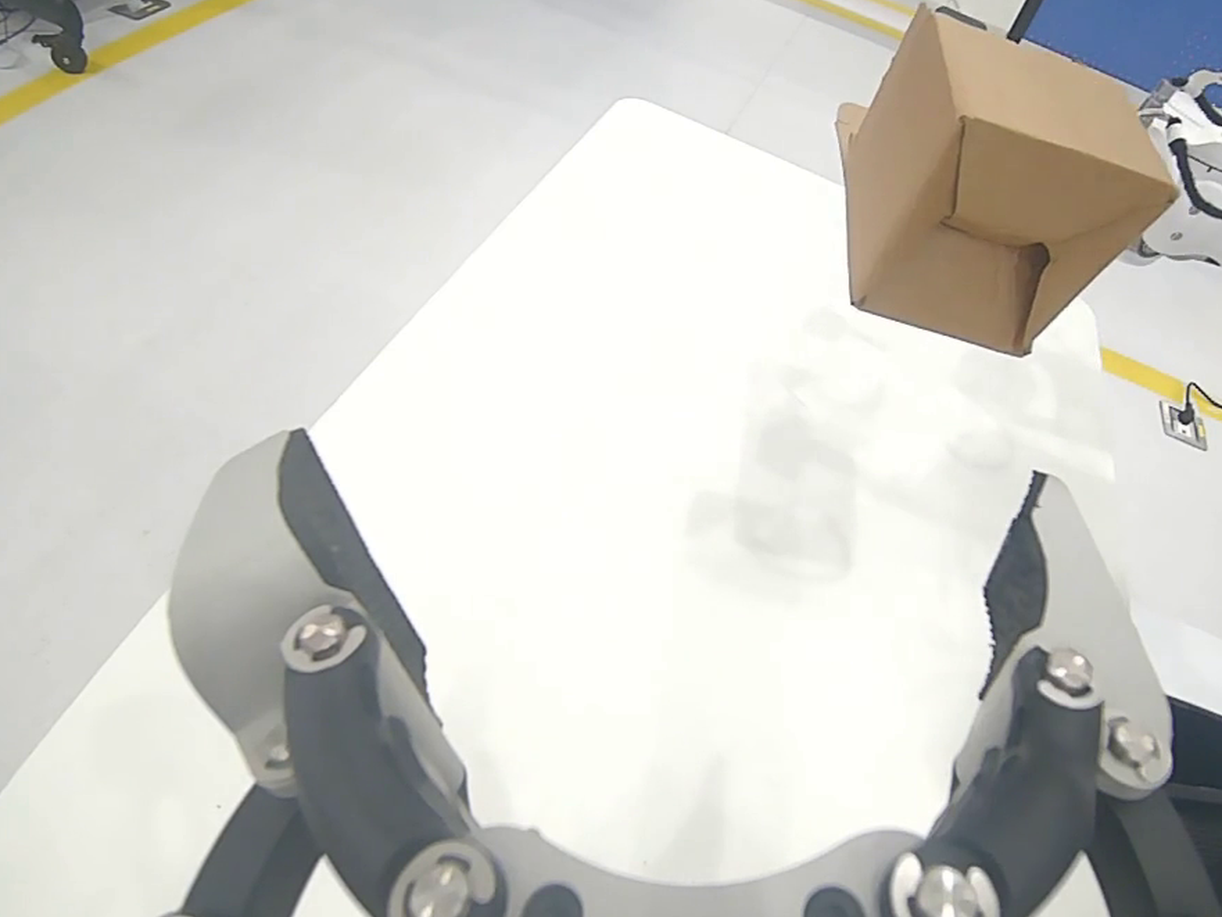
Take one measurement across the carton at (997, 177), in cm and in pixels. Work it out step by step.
Actual size: about 10.6 cm
Edge pixels: (935, 332), (1048, 52)
Size in pixels = sqrt((1048 - 935)^2 + (332 - 52)^2) = 302 px
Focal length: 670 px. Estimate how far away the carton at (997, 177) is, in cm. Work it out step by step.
Distance from the camera = focal length * actual size / size in pixels = 670 * 10.6 / 302 = 23.5 cm
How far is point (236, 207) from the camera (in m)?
1.323
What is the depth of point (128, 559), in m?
0.901
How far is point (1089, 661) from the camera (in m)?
0.089
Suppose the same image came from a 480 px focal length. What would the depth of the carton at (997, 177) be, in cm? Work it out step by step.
Distance from the camera = focal length * actual size / size in pixels = 480 * 10.6 / 302 = 16.8 cm
